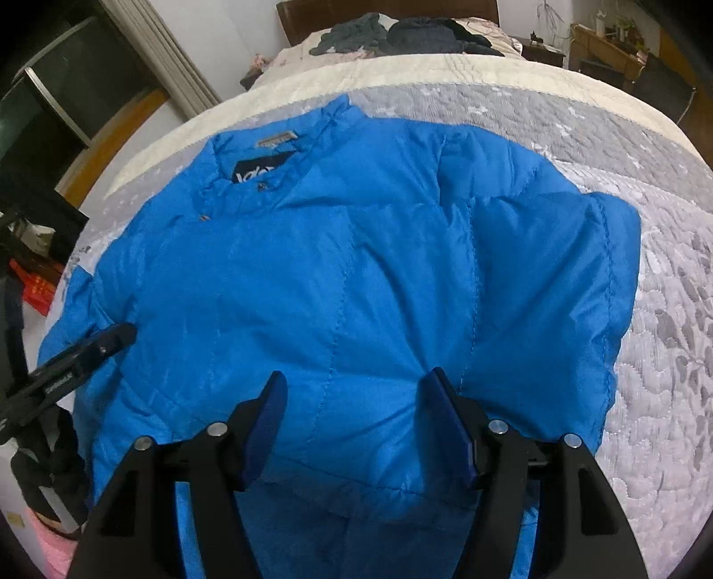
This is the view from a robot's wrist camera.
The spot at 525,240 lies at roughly 4.0 in from the camera.
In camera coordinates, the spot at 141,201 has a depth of 12.4 in.
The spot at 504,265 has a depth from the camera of 4.1 in.
